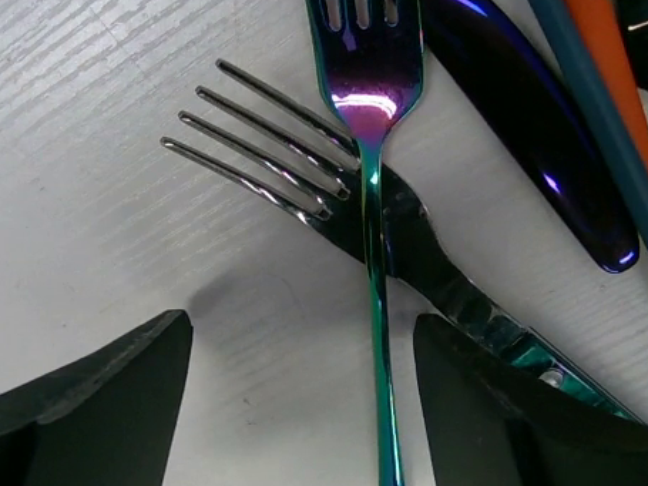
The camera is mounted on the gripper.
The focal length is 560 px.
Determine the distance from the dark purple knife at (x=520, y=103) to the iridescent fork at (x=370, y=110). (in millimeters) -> Roughly 33 millimeters.
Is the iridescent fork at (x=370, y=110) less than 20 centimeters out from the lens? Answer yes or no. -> yes
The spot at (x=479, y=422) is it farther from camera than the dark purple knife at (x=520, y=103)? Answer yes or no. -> no
